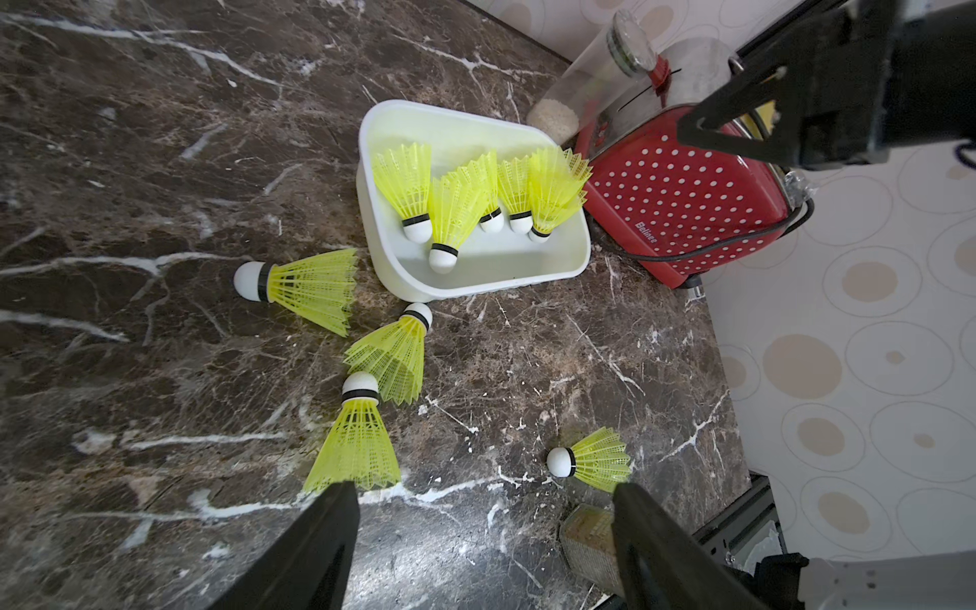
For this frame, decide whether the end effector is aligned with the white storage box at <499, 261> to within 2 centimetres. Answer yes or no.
No.
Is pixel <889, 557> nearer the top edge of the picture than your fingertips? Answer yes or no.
No.
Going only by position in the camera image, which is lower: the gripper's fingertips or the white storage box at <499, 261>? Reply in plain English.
In the camera image, the gripper's fingertips appear lower than the white storage box at <499, 261>.
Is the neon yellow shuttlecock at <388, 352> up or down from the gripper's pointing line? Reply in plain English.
Move the gripper down.
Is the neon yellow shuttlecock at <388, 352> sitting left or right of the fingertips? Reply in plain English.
Left, that's it.
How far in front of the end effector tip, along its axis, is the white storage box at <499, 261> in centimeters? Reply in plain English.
30.8 centimetres or so.
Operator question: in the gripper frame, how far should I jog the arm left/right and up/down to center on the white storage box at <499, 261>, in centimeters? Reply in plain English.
Shift 1.9 centimetres right and 4.7 centimetres down.
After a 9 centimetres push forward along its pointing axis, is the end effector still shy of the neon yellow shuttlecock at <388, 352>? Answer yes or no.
Yes.
